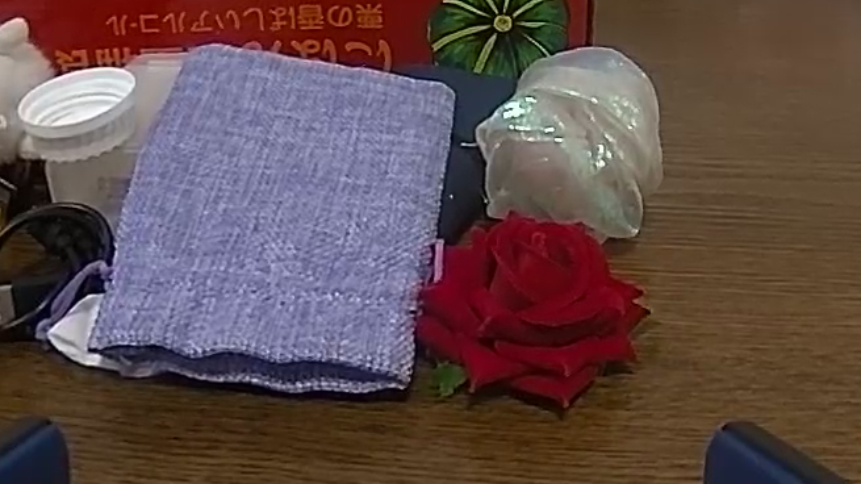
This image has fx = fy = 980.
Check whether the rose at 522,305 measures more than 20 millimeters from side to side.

yes

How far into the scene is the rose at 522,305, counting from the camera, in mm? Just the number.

250

